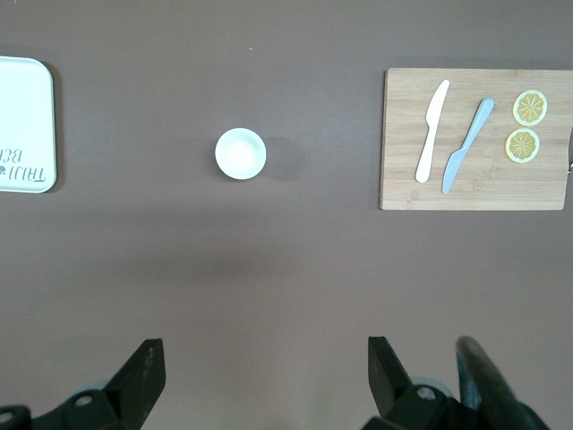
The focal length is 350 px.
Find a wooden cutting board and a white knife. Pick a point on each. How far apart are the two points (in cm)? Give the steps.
Wooden cutting board: at (490, 183), depth ≈ 60.4 cm
White knife: at (436, 103), depth ≈ 57.7 cm
Difference in the image plane ≈ 16.9 cm
Depth difference = 60.4 - 57.7 = 2.7 cm
Distance = √(difference in the image plane² + depth difference²) = √(16.9² + 2.7²) = 17.1 cm
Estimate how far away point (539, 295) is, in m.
0.644
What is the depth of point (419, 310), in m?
0.644
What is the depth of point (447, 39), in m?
0.576
